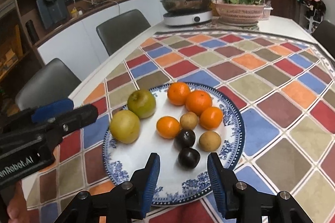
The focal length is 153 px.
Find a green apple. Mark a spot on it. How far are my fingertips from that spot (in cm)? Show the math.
Where the fingertips would meet: pixel (184, 157), depth ≈ 12.9 cm
Green apple: pixel (141, 103), depth ≈ 23.0 cm
Forward = object depth − fingertip depth = 23.0 − 12.9 = 10.1 cm
Right of the fingertips ≈ -6.6 cm
Down from the fingertips ≈ -5.6 cm
Distance = √(forward² + right² + down²) = √(10.1² + (-6.6)² + (-5.6)²) = 13.3 cm
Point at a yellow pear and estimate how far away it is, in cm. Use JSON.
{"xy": [125, 125], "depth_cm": 20.0}
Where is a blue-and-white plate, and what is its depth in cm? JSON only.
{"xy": [198, 189], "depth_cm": 15.6}
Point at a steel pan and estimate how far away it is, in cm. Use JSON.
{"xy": [187, 8], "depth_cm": 56.0}
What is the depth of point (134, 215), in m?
0.06
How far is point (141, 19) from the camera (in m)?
0.82
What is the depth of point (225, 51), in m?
0.39
